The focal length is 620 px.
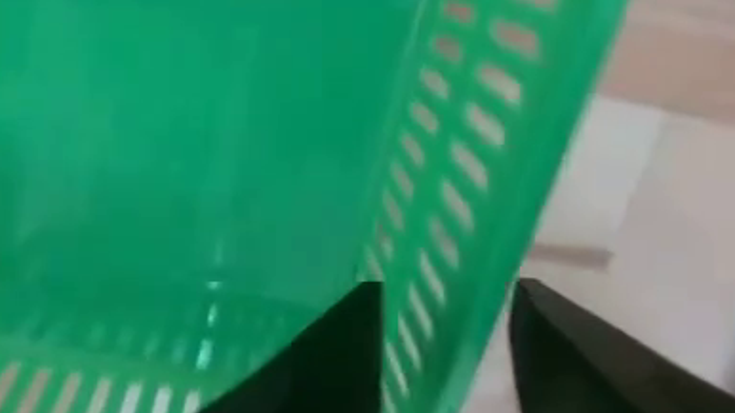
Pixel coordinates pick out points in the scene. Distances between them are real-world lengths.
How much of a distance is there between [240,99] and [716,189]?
13.5cm

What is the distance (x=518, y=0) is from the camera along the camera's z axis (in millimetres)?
99

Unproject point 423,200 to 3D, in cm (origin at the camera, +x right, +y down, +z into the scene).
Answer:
(1.1, -0.1, 12.1)

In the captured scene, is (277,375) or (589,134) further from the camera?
(589,134)

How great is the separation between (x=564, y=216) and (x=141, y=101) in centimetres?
11.4

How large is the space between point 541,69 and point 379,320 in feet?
0.142

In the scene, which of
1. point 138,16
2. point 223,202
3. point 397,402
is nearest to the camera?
point 397,402

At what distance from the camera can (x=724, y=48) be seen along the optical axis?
15.5 cm

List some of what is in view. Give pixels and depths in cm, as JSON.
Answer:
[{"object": "green basket", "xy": [155, 103], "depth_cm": 14.1}]

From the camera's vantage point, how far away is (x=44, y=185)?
14.5cm

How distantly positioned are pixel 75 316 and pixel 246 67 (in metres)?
0.077

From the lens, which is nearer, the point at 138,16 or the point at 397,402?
the point at 397,402

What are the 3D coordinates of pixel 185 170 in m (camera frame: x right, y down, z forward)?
(-0.044, -0.009, 0.150)

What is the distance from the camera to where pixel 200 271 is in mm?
158

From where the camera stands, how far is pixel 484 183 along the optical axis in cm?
10.0

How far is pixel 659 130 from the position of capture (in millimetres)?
164

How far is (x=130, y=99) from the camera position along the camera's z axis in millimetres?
140

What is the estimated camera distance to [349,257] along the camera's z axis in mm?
169
